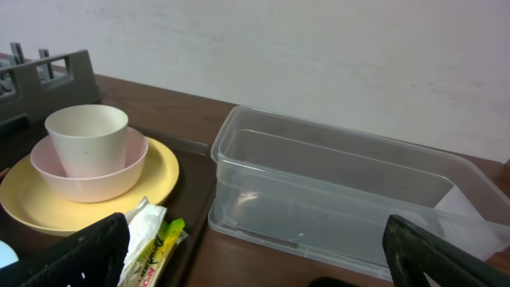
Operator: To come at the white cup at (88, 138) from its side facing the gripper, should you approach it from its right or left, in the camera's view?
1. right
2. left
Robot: 1.
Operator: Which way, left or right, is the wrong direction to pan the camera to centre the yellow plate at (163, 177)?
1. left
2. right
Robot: 2.
